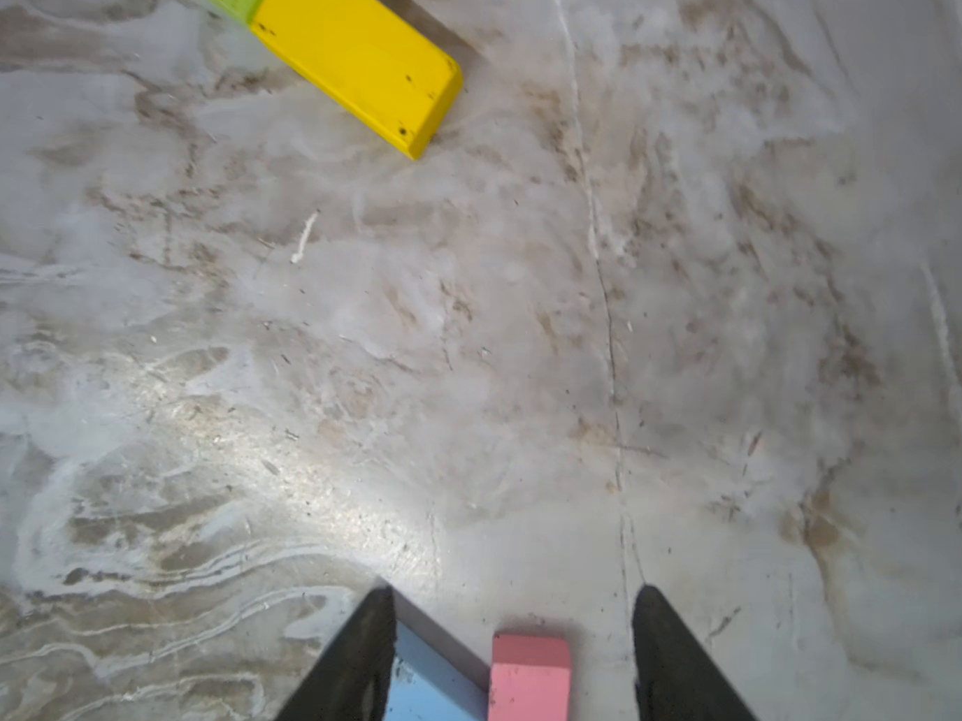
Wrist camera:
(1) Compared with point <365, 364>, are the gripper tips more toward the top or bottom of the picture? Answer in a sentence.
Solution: The gripper tips are nearer the bottom of the picture than point <365, 364>.
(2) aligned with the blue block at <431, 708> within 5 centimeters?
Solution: No.
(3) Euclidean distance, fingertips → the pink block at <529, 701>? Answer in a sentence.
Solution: Distance from the claw tips to the pink block at <529, 701> is estimated at 9.9 centimeters.
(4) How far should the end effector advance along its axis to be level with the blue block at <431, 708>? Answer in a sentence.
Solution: Counting only the direction the gripper points, the blue block at <431, 708> is ahead of the jaw tips by 3.3 centimeters.
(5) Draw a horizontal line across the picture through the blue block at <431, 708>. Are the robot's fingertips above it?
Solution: Yes.
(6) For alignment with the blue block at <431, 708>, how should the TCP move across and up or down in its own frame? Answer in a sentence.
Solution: The sideways and vertical offset from the gripper's axis to the blue block at <431, 708> is 3.1 centimeters to the left and 9.4 centimeters down.
